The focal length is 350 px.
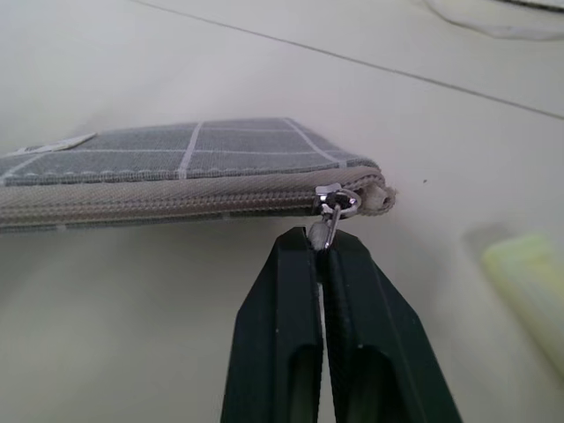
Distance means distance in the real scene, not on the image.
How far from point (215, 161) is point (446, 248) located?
103 mm

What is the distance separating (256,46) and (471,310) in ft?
0.723

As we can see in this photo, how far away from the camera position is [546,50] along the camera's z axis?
21.8 centimetres

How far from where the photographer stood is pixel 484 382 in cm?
11.5

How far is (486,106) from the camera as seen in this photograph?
0.195m

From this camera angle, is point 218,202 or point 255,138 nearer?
point 218,202

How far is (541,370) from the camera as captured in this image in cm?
11.5

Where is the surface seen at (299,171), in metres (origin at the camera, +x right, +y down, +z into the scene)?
(0.006, -0.011, 0.092)

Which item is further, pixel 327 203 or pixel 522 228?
pixel 522 228

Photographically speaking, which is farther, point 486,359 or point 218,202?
point 486,359

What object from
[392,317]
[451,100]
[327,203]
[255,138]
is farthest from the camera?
[451,100]

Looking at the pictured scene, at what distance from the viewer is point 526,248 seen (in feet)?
0.458

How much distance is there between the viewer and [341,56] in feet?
0.783

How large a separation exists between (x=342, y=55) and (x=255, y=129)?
11.8cm

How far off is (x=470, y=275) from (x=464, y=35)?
18.5 centimetres

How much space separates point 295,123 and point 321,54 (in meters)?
0.081

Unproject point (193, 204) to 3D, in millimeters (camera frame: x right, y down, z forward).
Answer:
(-20, -2, 82)

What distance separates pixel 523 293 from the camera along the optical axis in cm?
12.9

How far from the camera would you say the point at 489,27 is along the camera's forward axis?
23.8cm

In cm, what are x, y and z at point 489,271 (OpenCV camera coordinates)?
(8.3, 2.3, 13.5)

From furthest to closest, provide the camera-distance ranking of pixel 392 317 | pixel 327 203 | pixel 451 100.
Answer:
pixel 451 100, pixel 327 203, pixel 392 317

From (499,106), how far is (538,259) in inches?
3.92

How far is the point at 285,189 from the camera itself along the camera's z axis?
8.8 cm
